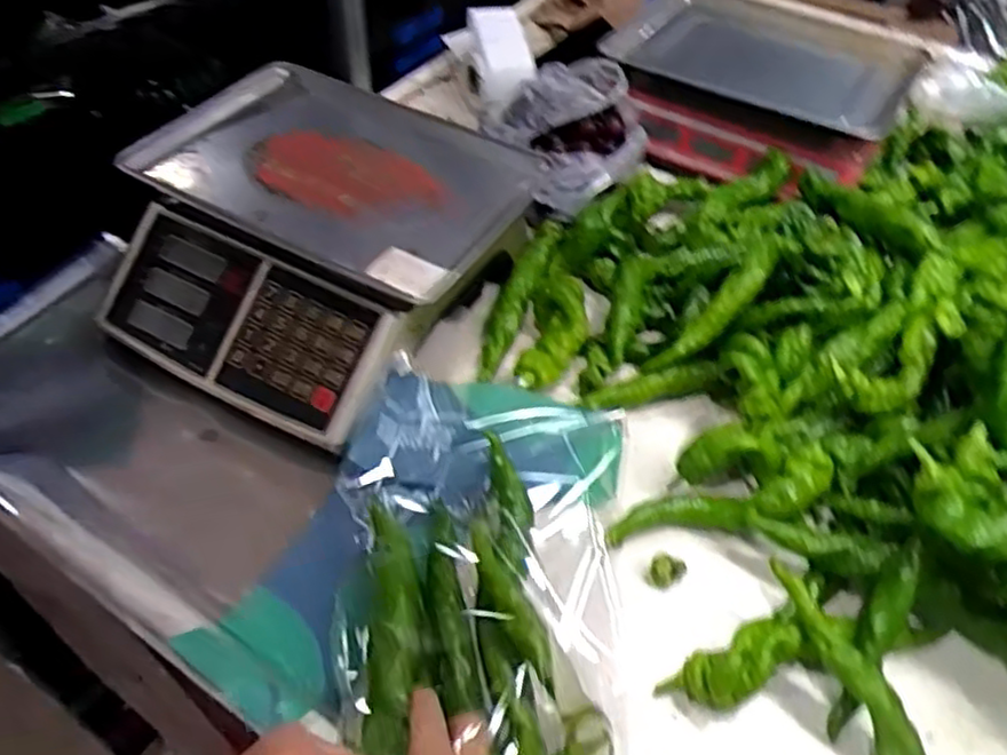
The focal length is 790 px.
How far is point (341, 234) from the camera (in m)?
0.688
